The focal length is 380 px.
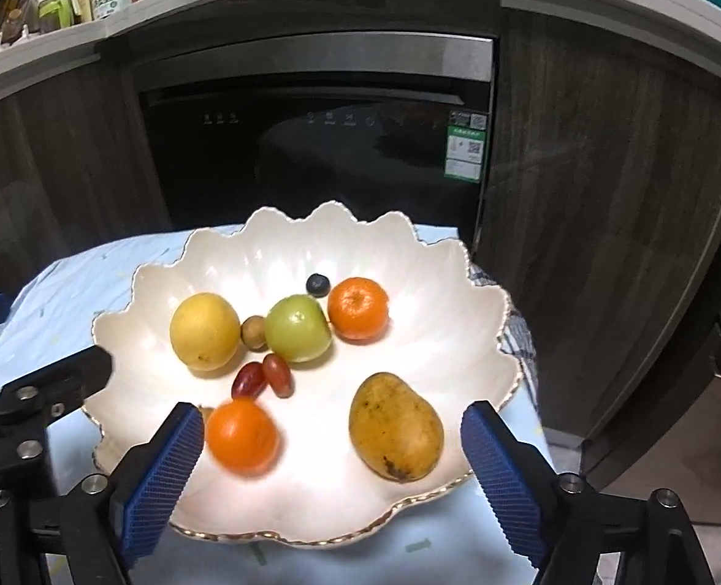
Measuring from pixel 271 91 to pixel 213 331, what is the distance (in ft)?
1.216

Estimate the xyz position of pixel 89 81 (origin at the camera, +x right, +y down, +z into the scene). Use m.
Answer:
(-0.467, -0.382, 0.461)

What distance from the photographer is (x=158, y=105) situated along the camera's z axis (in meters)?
0.534

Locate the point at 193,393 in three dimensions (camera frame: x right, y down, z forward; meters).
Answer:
(-0.123, 0.075, 0.253)

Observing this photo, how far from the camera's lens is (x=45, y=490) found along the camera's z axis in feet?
0.205

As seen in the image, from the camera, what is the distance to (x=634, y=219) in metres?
0.365

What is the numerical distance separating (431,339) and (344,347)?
67 millimetres

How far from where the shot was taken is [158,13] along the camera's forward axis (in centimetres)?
38.8

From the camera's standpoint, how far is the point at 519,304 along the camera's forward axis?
513 mm

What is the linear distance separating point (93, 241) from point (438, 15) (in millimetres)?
676

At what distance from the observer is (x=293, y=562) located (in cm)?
17.0

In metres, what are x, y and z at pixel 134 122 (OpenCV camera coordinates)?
(-0.422, -0.329, 0.574)

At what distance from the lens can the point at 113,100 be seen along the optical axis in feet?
1.718

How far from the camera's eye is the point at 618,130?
1.037 ft

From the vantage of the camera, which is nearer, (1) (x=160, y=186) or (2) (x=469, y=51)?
(2) (x=469, y=51)

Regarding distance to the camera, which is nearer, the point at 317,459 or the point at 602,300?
the point at 317,459

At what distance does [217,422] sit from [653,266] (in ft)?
1.678

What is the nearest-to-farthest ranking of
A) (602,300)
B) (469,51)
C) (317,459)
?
(317,459) → (469,51) → (602,300)

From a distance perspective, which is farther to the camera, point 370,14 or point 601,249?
point 601,249

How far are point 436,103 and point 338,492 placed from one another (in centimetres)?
39.7

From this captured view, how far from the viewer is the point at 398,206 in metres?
0.500

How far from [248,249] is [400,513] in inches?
9.82

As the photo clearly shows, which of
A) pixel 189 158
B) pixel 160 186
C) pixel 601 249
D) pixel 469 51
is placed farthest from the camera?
pixel 160 186
